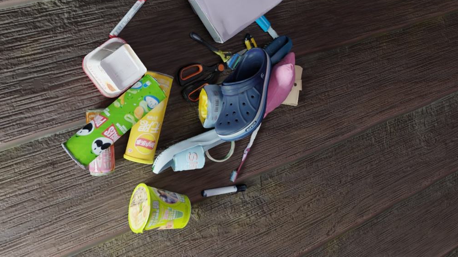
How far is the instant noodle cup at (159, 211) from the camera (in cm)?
100.4
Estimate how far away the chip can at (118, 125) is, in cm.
90.1
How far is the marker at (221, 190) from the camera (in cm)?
112.0
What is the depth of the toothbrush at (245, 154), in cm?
114.5
